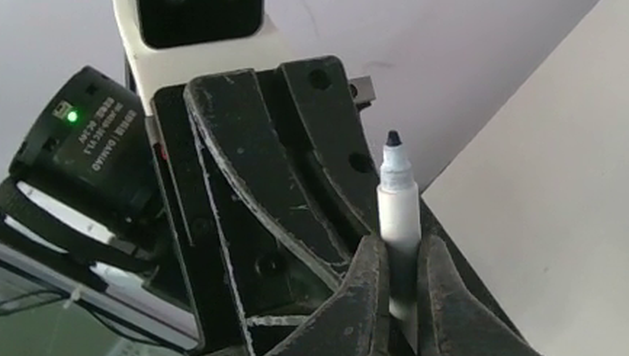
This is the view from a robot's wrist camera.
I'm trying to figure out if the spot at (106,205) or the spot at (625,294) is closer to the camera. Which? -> the spot at (106,205)
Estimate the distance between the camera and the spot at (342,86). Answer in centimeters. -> roughly 20.7 centimeters
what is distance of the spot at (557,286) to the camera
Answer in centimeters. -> roughly 47.1 centimeters
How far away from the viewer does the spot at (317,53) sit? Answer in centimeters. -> roughly 69.6 centimeters
